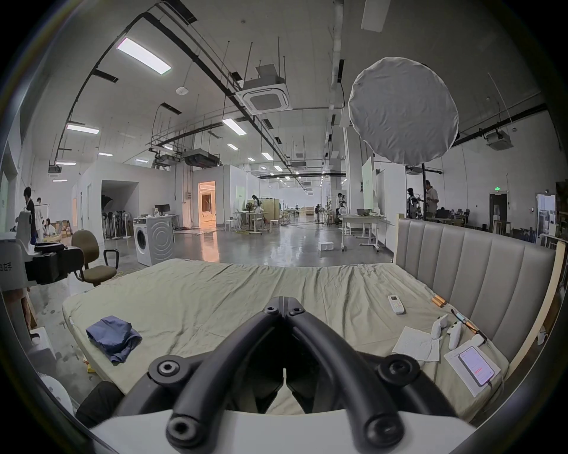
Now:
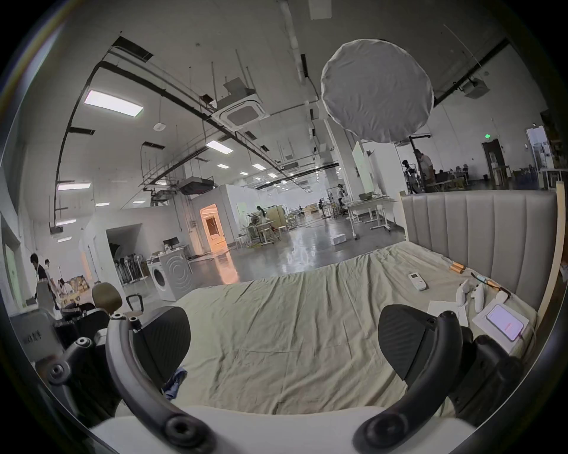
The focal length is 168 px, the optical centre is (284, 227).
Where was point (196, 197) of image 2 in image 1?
[198, 170]
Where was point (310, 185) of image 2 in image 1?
[312, 188]
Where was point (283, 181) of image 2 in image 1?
[287, 177]
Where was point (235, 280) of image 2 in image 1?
[216, 260]
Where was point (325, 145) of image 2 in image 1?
[338, 153]
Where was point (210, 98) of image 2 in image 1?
[239, 77]
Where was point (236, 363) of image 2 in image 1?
[193, 341]
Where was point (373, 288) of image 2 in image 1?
[350, 300]
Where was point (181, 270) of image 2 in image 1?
[165, 237]
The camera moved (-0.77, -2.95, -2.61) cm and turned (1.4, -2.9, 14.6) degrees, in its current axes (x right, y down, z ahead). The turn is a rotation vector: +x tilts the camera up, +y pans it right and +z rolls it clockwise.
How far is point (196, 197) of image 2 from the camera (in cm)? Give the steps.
Match in image 1: (198, 170)
Lens distortion: too large to triangulate
Depth ≈ 764.4 cm
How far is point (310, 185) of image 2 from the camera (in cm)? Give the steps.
Match in image 1: (312, 188)
Lens distortion: small
Without the rotation = (312, 188) rotated by (-1.4, 2.9, -14.6) degrees = (310, 185)
Parallax in x = 310 − 310 = 0 px, too small to triangulate
Depth ≈ 790.0 cm
